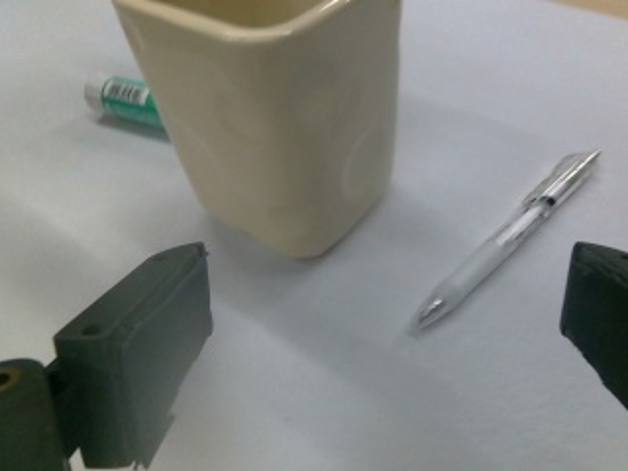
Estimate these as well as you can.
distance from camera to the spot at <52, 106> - 0.306 m
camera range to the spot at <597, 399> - 0.145 m
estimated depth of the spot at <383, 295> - 0.182 m
